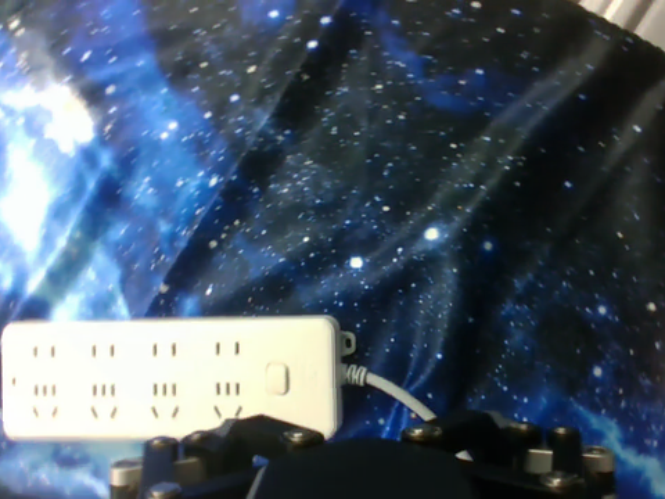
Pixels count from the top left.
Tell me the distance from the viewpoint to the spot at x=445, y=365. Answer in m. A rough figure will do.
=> approx. 0.40 metres
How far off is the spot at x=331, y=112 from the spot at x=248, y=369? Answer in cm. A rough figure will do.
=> approx. 18 centimetres
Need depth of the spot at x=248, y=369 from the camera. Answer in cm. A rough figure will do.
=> approx. 40 centimetres
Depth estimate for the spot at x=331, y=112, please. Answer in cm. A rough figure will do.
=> approx. 43 centimetres
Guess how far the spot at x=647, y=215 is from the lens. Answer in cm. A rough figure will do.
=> approx. 38 centimetres
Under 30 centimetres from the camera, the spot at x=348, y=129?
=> no
